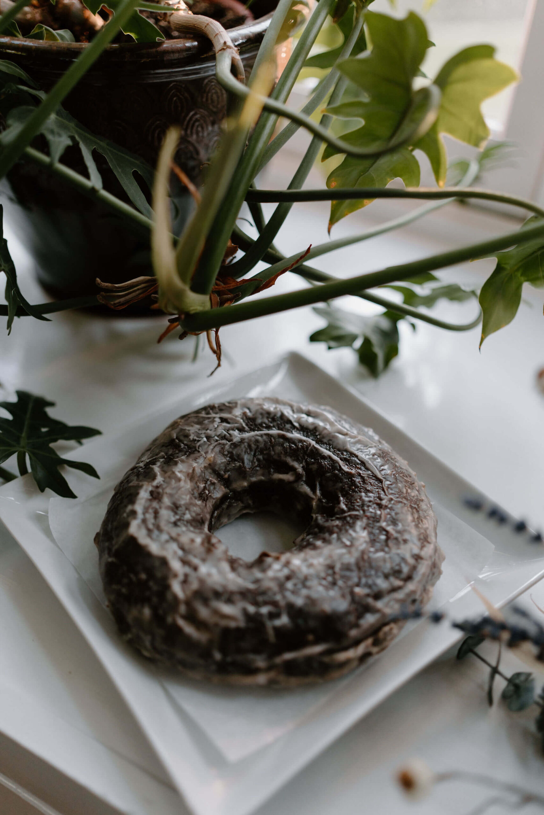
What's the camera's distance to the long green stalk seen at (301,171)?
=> 37 centimeters.
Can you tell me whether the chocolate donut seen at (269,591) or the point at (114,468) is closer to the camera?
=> The chocolate donut seen at (269,591).
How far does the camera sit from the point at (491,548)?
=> 37 centimeters.
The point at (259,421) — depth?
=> 38 centimeters.
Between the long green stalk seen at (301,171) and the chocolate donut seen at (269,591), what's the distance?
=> 17 centimeters.
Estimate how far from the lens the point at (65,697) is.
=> 33 centimeters.
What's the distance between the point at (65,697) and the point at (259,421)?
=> 13 centimeters.
